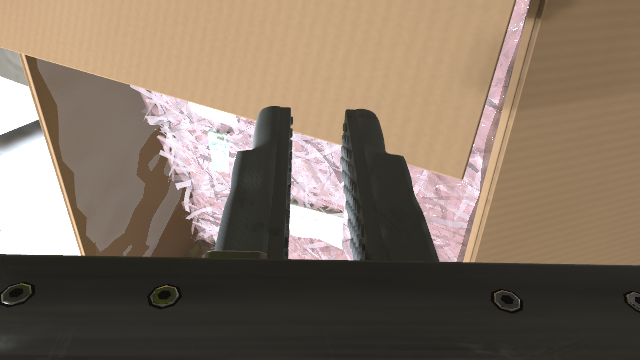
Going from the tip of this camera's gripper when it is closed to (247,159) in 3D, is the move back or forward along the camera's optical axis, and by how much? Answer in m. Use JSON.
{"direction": "back", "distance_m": 0.036}

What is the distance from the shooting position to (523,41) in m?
0.27

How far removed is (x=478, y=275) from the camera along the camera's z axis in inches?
3.04

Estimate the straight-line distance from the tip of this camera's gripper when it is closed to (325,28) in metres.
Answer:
0.10

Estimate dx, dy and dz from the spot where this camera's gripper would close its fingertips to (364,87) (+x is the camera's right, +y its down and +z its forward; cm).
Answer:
(2.3, -3.0, 7.7)

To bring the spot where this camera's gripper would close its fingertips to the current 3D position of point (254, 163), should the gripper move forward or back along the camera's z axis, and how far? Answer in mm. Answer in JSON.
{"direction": "back", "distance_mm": 38}

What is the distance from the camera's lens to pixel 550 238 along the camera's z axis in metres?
0.38

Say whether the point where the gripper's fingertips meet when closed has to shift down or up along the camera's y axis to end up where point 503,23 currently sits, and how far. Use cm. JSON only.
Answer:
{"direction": "up", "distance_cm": 5.3}

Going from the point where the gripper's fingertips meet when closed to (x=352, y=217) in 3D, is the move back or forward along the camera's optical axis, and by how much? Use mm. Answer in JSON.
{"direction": "back", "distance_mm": 36}

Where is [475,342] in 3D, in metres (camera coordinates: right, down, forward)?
(0.021, 0.022, 0.066)

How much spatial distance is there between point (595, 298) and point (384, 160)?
65mm

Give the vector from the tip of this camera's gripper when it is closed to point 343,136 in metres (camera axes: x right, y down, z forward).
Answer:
(0.008, 0.001, -0.009)

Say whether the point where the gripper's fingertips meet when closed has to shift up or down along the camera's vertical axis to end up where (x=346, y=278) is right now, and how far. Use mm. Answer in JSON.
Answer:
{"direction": "down", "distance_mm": 30}

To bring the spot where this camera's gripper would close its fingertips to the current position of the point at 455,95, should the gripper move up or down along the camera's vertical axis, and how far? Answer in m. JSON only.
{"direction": "up", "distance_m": 0.023}

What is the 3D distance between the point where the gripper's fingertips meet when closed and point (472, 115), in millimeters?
91

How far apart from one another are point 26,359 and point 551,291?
0.242 ft

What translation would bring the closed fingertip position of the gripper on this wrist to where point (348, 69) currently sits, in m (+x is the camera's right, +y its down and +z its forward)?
(0.015, -0.040, 0.080)

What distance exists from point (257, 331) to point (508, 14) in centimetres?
19.4

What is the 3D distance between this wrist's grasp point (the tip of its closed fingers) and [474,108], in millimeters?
92

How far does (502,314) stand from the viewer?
0.232 ft
